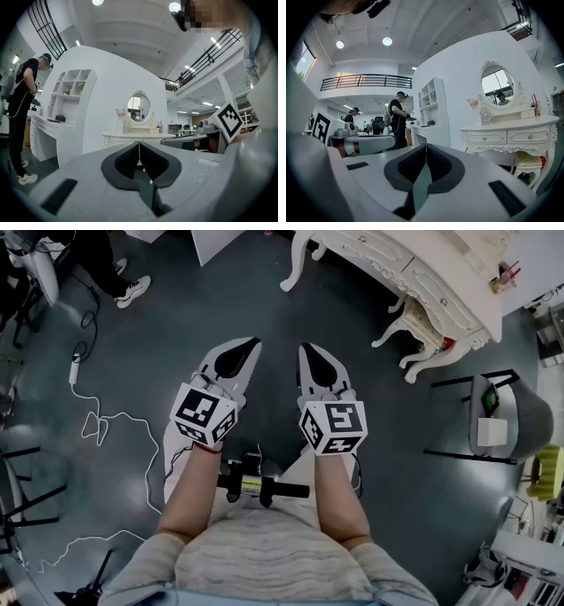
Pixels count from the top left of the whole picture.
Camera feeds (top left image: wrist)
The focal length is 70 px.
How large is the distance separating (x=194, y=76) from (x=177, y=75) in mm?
2297

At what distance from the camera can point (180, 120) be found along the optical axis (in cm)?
565.6

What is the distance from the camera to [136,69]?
151.2 cm

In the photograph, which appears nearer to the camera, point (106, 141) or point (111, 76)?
point (106, 141)

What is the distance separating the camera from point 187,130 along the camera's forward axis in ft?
18.287

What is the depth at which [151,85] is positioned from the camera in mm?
1479

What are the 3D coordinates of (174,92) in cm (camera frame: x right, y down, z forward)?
(226.4, -109.2, 380.4)

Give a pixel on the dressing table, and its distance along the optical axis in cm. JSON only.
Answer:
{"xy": [131, 139], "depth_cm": 72.8}

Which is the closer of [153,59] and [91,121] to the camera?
[91,121]

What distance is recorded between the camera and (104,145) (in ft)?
2.169

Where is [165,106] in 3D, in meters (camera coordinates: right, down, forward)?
(0.594, -0.094, 1.435)

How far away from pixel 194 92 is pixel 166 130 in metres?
3.187

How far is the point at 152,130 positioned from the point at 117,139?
614mm

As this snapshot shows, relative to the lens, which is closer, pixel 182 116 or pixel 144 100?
pixel 144 100

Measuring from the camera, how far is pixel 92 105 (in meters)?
1.131

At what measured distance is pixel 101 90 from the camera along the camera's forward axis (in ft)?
4.025

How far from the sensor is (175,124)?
4916 millimetres

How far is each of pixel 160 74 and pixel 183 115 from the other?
14.881 ft
